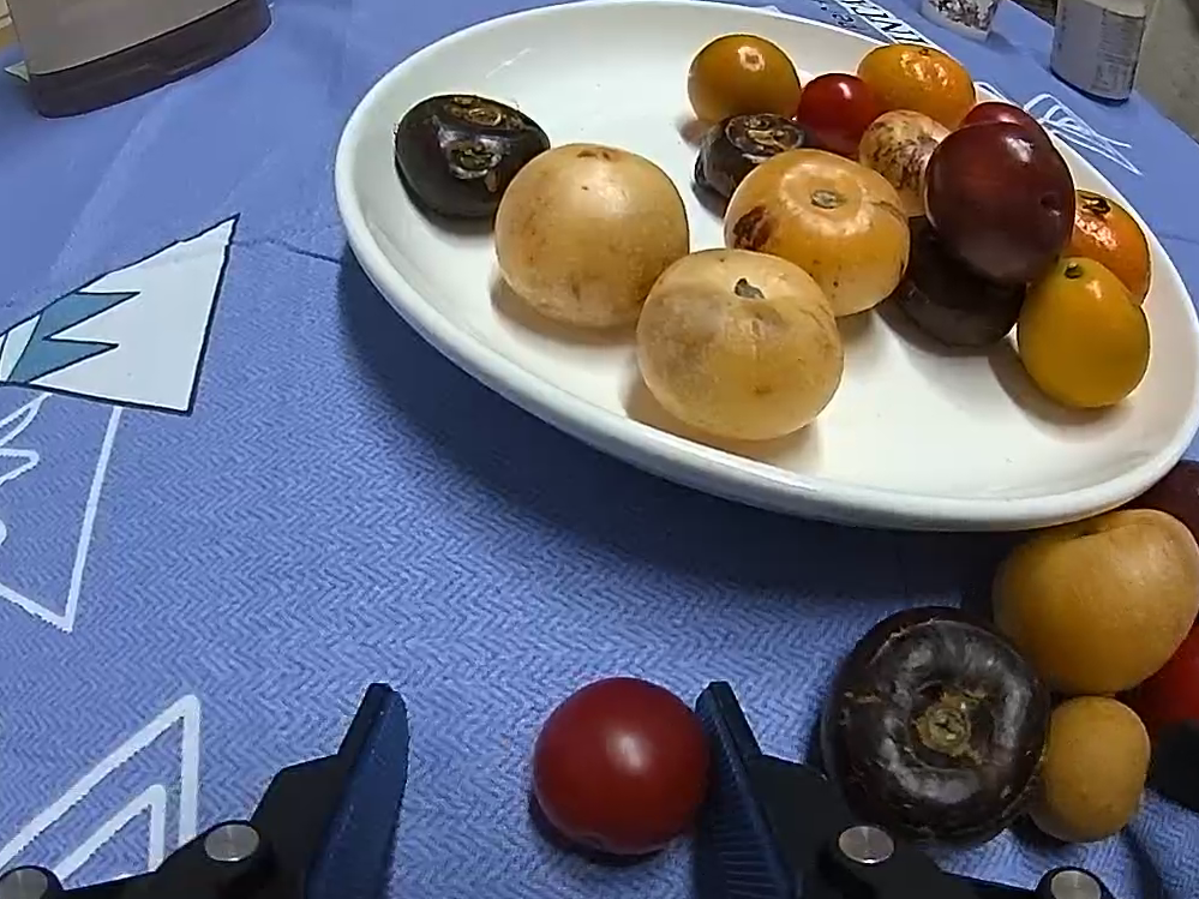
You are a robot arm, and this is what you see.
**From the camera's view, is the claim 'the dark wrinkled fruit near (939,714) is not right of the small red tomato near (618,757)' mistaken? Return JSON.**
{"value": "yes"}

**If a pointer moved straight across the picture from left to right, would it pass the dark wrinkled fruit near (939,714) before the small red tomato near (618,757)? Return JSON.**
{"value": "no"}

